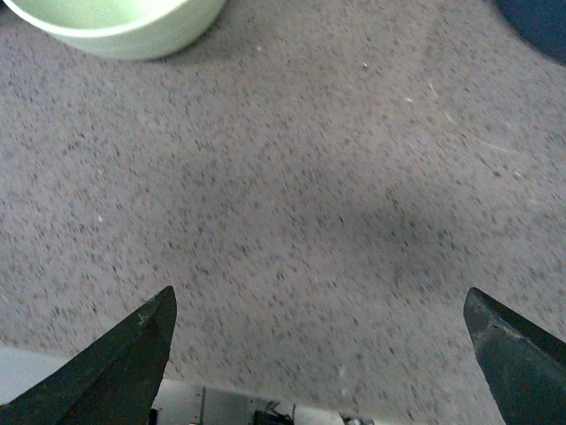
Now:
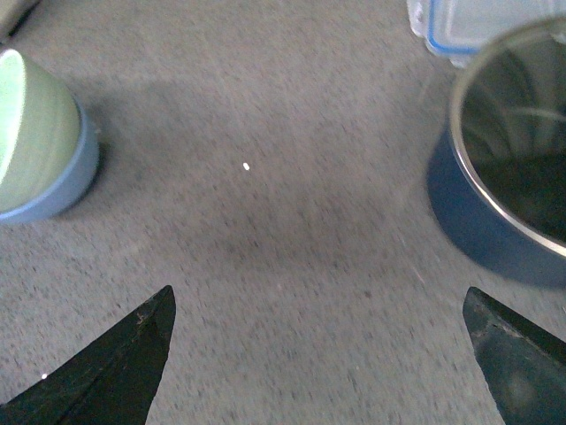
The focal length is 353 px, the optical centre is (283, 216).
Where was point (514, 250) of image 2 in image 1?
out of view
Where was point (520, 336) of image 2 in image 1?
on the gripper
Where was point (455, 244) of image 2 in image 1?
[518, 32]
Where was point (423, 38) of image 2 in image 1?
out of view
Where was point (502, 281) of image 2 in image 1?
out of view
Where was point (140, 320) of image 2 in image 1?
on the gripper
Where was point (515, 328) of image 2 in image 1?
on the gripper
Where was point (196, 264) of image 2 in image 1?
[181, 75]
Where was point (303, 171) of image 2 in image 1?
out of view
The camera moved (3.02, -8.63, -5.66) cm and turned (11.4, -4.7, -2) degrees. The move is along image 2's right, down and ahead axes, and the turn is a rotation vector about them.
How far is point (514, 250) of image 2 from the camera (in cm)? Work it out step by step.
In image 1: out of view, so can't triangulate
Estimated depth ≈ 20.8 cm
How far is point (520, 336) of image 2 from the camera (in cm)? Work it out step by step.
In image 1: it moves with the camera, so can't triangulate
Estimated depth ≈ 7.9 cm
